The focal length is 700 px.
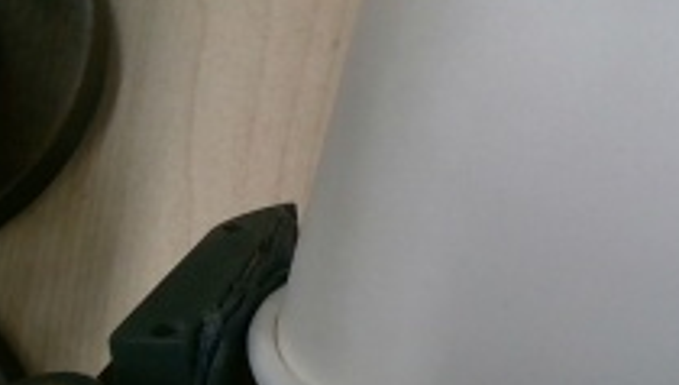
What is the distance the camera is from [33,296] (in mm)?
171

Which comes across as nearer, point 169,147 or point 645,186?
point 645,186

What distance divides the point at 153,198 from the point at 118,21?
4.6 cm

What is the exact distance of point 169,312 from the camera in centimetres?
7.4

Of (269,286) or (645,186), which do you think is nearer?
(645,186)

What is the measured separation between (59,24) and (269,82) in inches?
1.88

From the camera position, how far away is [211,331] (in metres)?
0.07

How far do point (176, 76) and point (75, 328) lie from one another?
0.208 feet

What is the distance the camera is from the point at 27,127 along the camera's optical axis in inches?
6.71

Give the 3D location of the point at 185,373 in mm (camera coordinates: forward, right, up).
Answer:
(69, -14, -17)

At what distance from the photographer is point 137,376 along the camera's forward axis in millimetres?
69

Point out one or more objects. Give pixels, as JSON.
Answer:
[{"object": "cup", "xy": [625, 215]}]

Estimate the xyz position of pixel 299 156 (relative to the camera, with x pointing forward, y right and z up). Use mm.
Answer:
(175, -9, 8)

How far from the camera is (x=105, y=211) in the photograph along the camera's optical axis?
0.17 metres

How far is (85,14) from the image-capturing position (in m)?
0.18

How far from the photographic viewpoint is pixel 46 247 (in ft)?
0.57

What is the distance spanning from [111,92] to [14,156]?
27 millimetres
